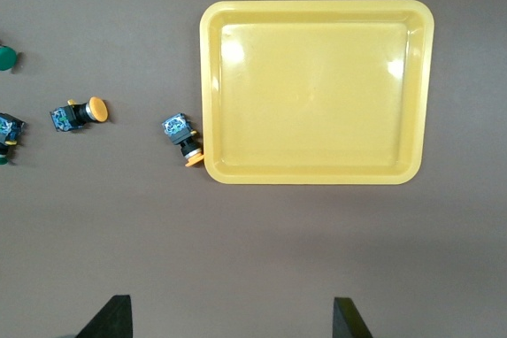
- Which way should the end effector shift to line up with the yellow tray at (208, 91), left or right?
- Left.
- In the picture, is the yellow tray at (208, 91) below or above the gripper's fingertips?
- Above.
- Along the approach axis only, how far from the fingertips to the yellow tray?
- 36.6 cm.
